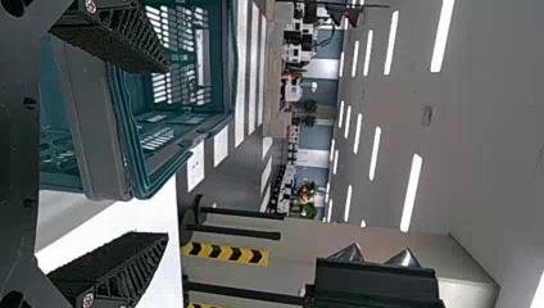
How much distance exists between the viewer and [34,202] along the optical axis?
11.7 centimetres

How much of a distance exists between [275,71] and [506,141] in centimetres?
546.1

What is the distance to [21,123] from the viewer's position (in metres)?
0.114

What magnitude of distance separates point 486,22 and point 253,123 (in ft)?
12.258

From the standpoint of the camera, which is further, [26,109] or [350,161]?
[350,161]

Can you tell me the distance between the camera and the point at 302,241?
9.025 feet

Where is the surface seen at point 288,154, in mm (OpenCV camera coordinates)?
(697, 82, 12252)

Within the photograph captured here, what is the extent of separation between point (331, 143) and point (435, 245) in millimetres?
9137

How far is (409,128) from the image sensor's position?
4442mm

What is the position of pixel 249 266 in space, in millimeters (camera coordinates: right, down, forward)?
(-208, 1050, 2563)

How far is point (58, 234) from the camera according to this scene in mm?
294

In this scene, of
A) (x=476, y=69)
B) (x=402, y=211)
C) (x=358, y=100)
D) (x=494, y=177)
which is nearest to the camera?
(x=494, y=177)

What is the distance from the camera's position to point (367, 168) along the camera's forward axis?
6996 millimetres

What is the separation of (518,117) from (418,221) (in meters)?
2.023

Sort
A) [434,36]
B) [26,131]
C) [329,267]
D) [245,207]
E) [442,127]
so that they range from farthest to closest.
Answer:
[245,207], [434,36], [442,127], [329,267], [26,131]

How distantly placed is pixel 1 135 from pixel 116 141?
0.285ft

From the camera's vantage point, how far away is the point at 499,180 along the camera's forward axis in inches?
92.01

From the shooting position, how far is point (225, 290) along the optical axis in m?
1.694

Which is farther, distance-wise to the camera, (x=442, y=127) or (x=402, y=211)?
(x=402, y=211)

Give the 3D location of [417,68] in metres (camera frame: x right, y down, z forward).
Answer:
(2.289, -1.326, 4.352)

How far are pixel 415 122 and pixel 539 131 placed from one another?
91.20 inches

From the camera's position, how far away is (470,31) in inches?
117.27

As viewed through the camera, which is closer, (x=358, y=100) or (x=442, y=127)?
(x=442, y=127)
